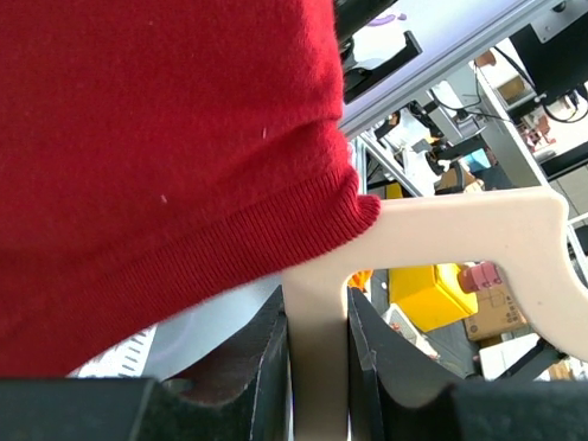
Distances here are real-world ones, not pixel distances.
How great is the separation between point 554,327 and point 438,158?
1.29m

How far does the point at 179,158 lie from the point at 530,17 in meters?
0.72

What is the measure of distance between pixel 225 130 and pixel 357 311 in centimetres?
5.1

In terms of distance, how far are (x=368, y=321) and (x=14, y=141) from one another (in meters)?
0.09

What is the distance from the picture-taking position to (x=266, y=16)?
3.92 inches

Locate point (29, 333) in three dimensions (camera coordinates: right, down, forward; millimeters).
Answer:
(-68, 29, 122)

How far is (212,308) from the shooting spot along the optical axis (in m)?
0.69

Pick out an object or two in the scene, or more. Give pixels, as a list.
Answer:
- hanger (490, 230)

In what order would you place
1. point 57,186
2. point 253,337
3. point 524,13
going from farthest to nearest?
point 524,13, point 57,186, point 253,337

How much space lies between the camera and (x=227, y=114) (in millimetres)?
106

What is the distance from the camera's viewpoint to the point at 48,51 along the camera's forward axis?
0.11 m

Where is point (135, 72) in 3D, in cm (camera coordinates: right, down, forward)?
(-3.6, -3.3, 10.7)

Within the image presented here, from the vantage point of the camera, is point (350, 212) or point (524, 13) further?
point (524, 13)

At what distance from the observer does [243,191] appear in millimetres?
107

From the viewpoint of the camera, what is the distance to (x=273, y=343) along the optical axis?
89 millimetres

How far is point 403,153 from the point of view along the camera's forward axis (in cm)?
136.7

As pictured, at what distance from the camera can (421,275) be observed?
90.05 inches

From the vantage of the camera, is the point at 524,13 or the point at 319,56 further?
the point at 524,13
